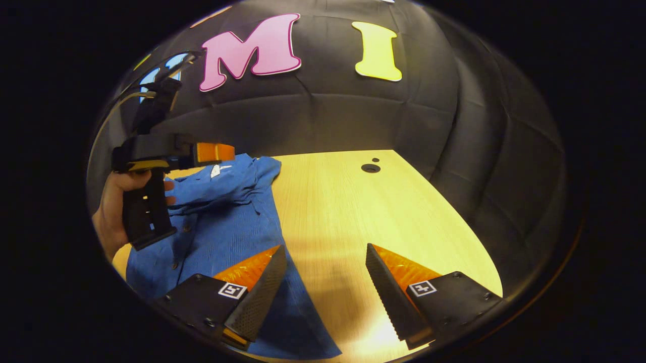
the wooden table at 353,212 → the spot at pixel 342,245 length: 83 mm
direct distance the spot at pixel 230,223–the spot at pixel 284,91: 418 mm
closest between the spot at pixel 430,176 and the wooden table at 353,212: The wooden table at 353,212
